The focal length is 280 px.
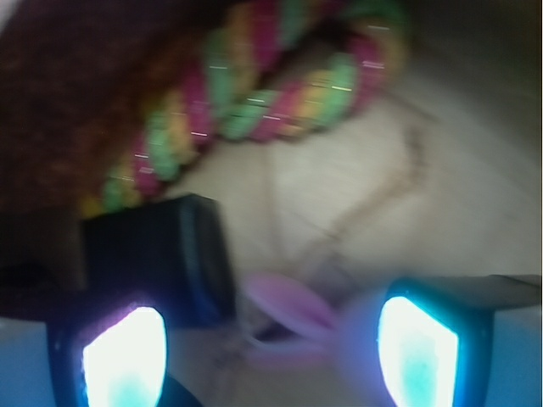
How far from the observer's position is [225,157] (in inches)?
5.47

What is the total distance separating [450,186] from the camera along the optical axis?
115 millimetres

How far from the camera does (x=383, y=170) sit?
0.400 ft

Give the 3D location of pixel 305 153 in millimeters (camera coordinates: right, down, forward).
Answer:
(22, -25, 130)

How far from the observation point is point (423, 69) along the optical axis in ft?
0.384

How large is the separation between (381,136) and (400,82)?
2.5cm

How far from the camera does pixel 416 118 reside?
0.118 meters

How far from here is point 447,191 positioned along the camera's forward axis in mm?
115

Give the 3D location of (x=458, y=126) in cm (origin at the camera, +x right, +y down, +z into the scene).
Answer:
(8.6, -3.4, 11.4)

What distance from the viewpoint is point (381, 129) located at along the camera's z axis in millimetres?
122

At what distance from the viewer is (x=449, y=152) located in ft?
0.377

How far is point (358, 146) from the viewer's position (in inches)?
4.90

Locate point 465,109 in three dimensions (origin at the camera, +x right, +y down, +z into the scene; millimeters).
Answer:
(89, -42, 113)
